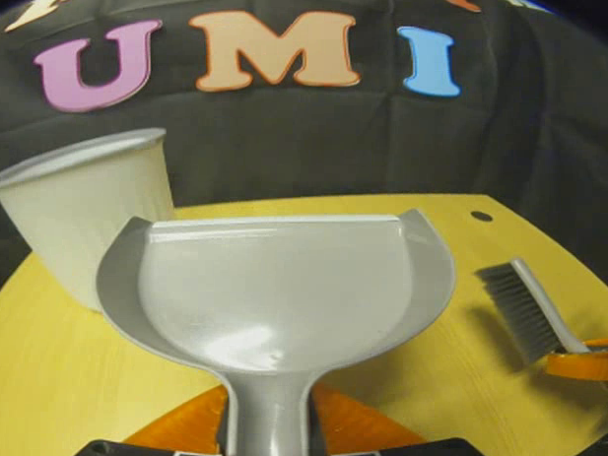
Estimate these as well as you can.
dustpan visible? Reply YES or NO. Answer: YES
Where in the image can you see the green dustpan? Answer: I can't see the green dustpan here.
